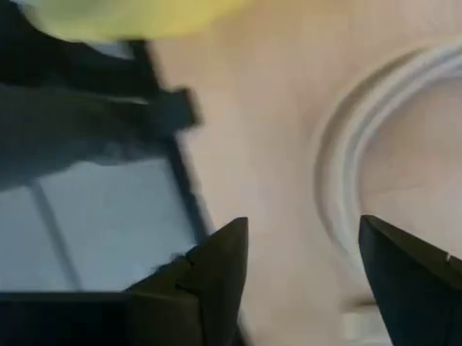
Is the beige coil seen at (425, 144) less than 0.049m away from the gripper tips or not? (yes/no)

No.

